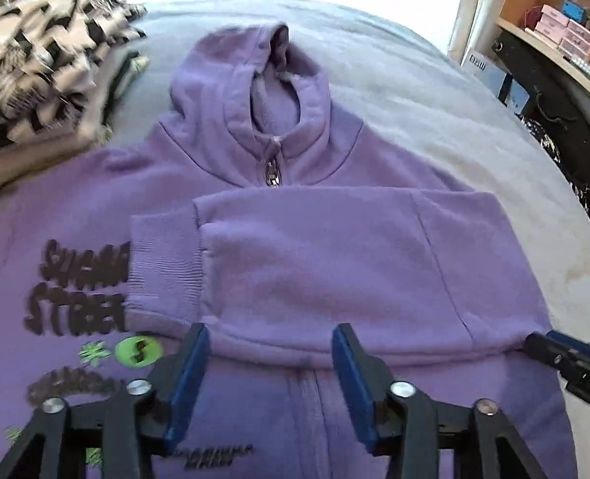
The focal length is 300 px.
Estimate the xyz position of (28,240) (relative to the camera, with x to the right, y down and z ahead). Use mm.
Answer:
(-205, -3, 164)

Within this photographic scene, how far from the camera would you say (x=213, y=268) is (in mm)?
181

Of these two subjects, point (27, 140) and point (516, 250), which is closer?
point (27, 140)

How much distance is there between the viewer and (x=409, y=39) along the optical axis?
2.376 ft

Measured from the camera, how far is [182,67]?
0.996ft

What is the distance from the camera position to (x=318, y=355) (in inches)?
6.75

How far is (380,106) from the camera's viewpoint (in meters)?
0.398

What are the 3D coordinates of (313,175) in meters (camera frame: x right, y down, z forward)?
(0.017, -0.058, 0.266)

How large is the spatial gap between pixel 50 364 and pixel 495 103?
0.937 m

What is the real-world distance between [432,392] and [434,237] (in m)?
0.138

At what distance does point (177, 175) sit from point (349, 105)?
261 mm

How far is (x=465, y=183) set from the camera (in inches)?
13.14

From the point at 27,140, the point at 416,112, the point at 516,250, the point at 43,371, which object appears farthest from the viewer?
the point at 416,112

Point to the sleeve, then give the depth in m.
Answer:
[317, 267], 0.198 m

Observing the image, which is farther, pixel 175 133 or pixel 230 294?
pixel 175 133

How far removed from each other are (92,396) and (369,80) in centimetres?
54.0

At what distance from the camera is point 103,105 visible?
24.8 cm

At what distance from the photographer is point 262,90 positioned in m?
0.302

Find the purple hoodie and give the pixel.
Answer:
[0, 291]
